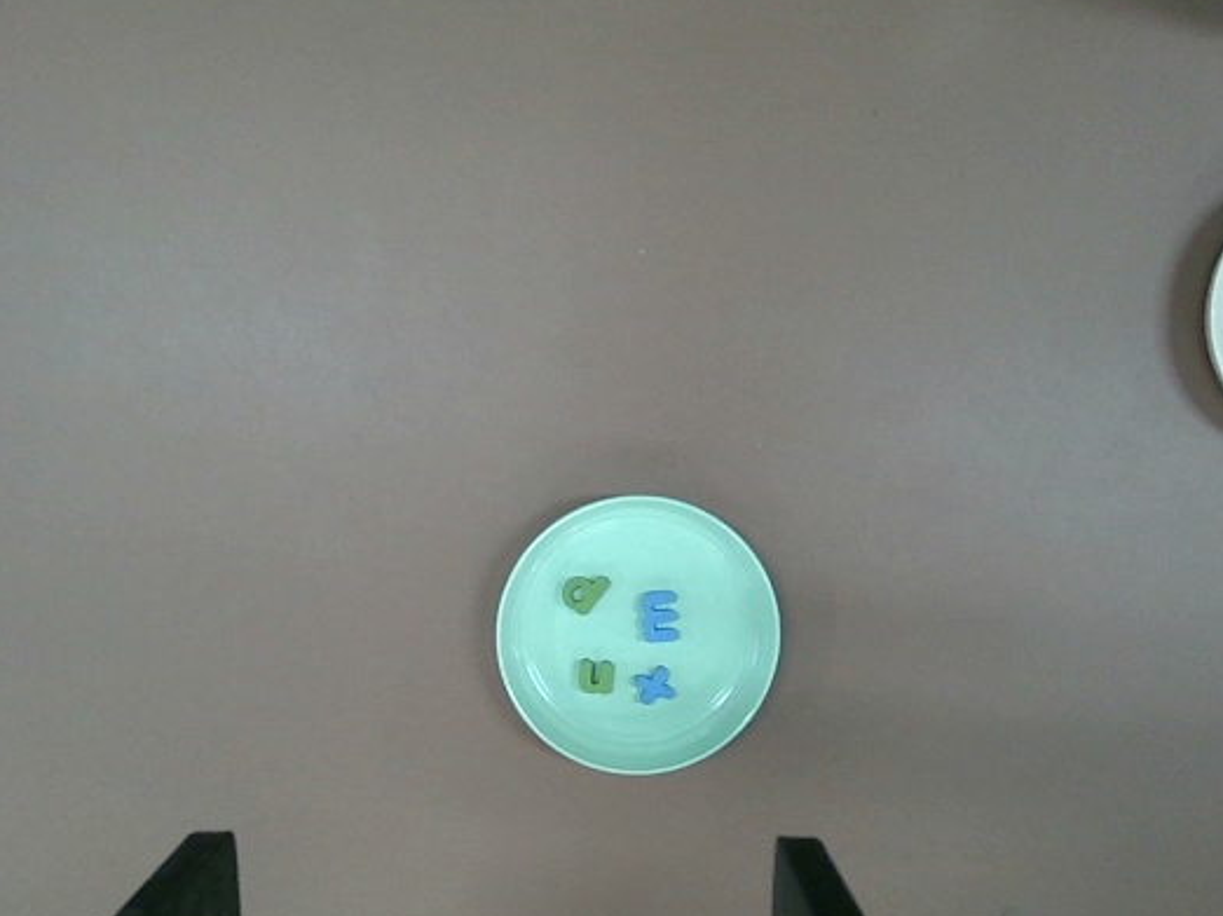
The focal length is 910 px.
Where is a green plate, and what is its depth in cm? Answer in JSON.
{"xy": [708, 570], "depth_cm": 65.8}
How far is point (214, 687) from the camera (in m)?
0.670
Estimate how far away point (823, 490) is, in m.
0.659
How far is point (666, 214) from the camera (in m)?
0.638
